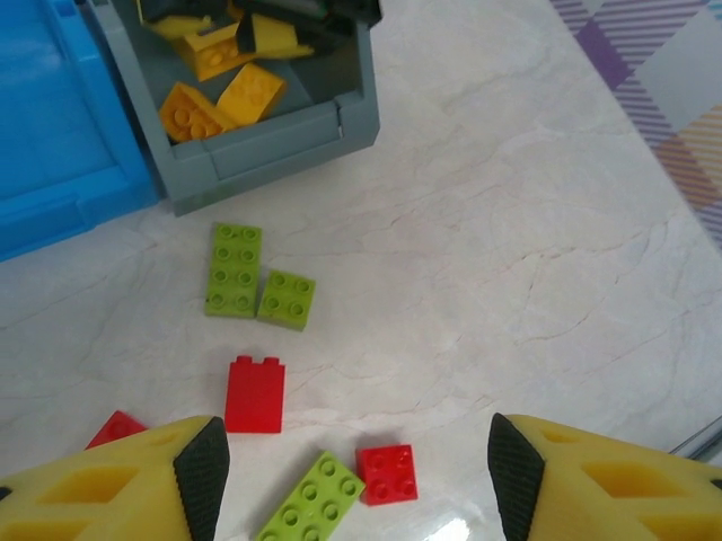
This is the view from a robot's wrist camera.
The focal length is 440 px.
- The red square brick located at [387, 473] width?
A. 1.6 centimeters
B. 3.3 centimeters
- B.
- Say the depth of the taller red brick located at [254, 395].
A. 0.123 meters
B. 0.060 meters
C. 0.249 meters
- C.
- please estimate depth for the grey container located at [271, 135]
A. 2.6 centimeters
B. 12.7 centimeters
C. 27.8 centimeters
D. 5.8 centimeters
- C.
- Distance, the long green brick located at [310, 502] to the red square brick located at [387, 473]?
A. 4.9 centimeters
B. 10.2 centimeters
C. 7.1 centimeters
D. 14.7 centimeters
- A.
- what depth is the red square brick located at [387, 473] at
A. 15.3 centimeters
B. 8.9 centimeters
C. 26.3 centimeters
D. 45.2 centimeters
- C.
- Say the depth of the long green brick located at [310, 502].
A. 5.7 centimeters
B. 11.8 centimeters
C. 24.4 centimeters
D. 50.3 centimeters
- C.
